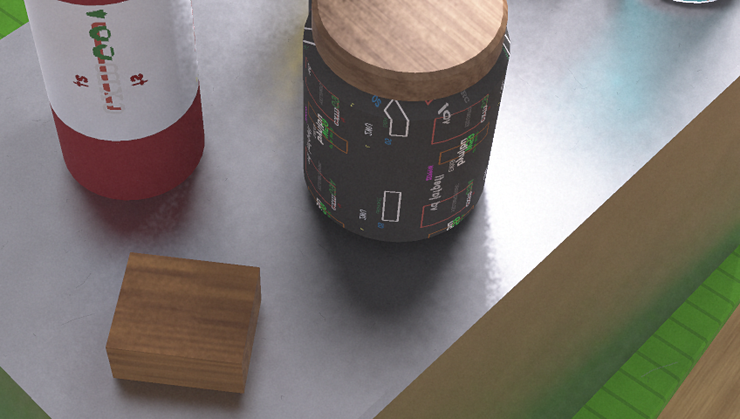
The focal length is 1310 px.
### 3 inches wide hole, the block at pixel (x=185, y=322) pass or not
yes

